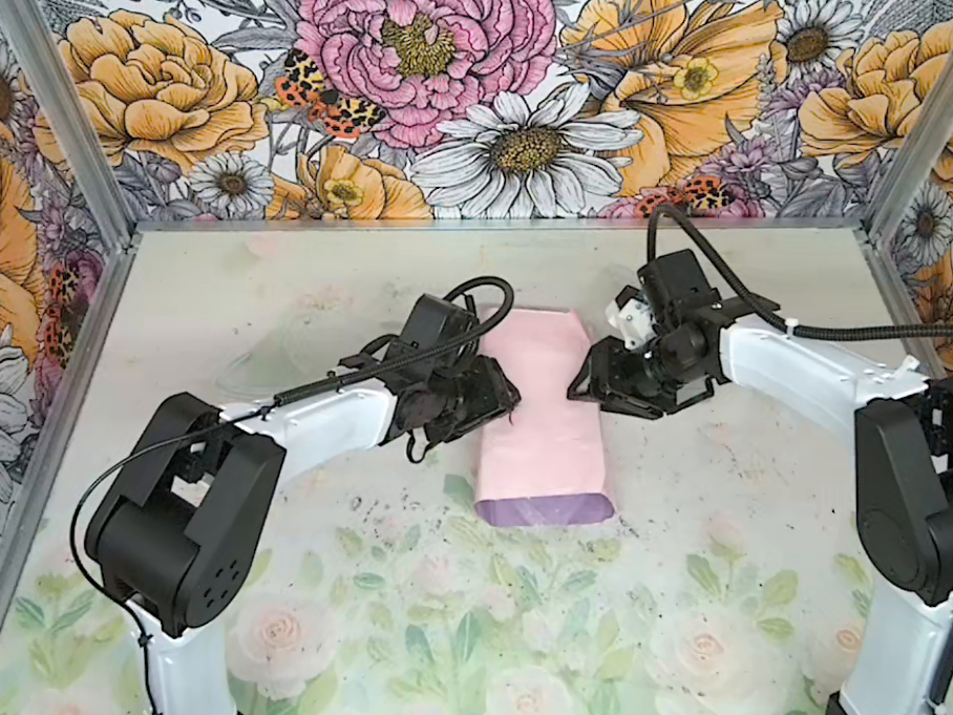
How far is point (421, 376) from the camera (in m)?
0.77
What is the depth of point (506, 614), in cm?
86.3
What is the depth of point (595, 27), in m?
1.03
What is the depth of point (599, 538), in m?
0.92
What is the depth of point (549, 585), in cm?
88.6
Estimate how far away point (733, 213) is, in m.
1.29
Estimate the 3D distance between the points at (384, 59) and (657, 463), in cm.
63.4
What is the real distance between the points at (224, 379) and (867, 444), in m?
0.80
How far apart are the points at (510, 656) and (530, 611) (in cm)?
5.2
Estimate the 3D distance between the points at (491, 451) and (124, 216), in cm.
73.3
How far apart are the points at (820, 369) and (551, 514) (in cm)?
42.2
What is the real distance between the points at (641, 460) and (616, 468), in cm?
3.5
